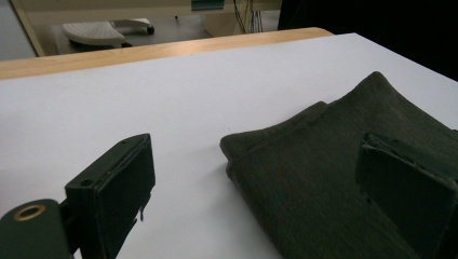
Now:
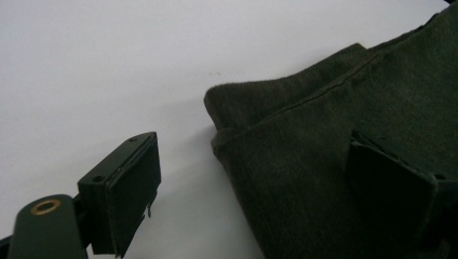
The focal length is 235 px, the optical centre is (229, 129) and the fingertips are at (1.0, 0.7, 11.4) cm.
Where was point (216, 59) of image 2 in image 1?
[226, 119]
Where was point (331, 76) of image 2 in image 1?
[296, 122]
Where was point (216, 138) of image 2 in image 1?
[228, 165]
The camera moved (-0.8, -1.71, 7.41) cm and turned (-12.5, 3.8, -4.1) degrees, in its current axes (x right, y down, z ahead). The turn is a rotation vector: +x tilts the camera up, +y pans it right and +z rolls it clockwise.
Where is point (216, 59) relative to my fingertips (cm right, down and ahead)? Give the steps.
Same point in image 1: (226, 119)
Lens distortion: small
Corrected for the turn = (226, 119) rotated by (12.5, -3.8, 4.1) degrees = (213, 65)
Shift in y = 65 - 59 = 6 px, too small to triangulate
Estimated depth ≈ 17.7 cm
Right of the camera = (x - centre x) * depth / focal length = (216 - 229) * 17.7 / 235 = -1.0 cm
Down from the camera = (y - centre y) * depth / focal length = (59 - 129) * 17.7 / 235 = -5.3 cm
Offset = (right, down, depth) - fingertips = (-1.0, -5.3, 17.7) - (1.0, 0.7, 11.4) = (-2.0, -6.0, 6.3) cm
Is that point where the fingertips would close? no
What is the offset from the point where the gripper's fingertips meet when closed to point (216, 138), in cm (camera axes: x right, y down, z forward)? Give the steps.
Same point in image 1: (228, 165)
Lens distortion: small
Corrected for the turn = (228, 165) rotated by (12.5, -3.8, 4.1) degrees = (212, 113)
Shift in y = 113 - 138 = -25 px
Pixels from centre = 113 - 129 = -16 px
Depth = (focal length * move down - pixels from centre * move ahead) / shift = (235 * (-1.71) - (-16) * 7.41) / (-25) = (-401.85 - (-118.56)) / (-25) = -283.29 / (-25) = 11.3 cm
Right of the camera = (x - centre x) * depth / focal length = (216 - 229) * 11.3 / 235 = -0.6 cm
Down from the camera = (y - centre y) * depth / focal length = (138 - 129) * 11.3 / 235 = 0.4 cm
Offset = (right, down, depth) - fingertips = (-0.6, 0.4, 11.3) - (1.0, 0.7, 11.4) = (-1.6, -0.3, -0.1) cm
Is that point where the fingertips would close? yes
